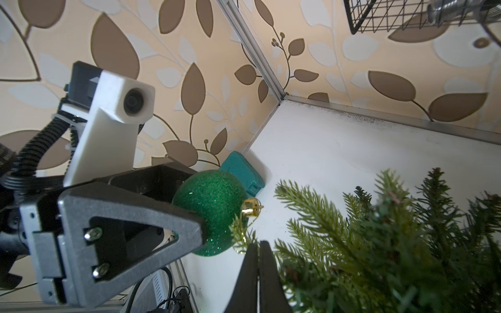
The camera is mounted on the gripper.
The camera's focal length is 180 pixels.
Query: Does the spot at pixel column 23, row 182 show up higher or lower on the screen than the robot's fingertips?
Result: Higher.
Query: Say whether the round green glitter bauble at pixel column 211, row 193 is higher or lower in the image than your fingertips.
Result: Higher.
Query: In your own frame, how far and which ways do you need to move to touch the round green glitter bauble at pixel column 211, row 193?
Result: Left by 2.9 cm / up by 1.5 cm / forward by 2.8 cm.
